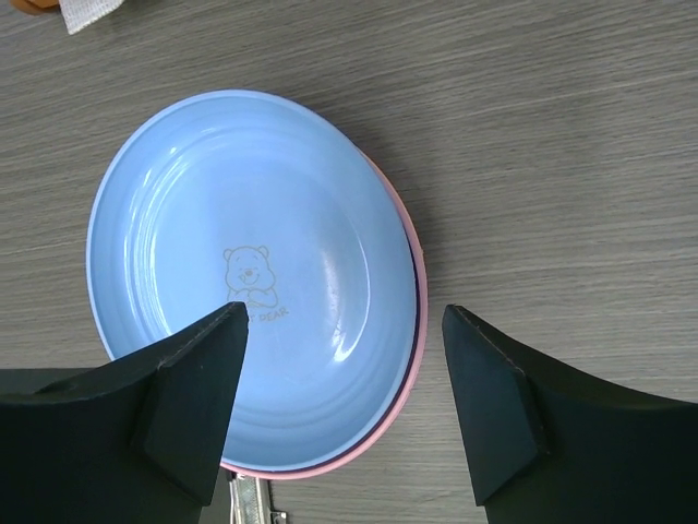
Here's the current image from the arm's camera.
How far in front of the tool tip does the light blue plate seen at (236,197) sit along the tool axis, ignoring sideways offset, in centimetres? Just the number.

9.6

Determine the left-right offset of the light blue plate from the fingertips. I need it in centimetres. Just the number. Use signs: + is right.

-6.1

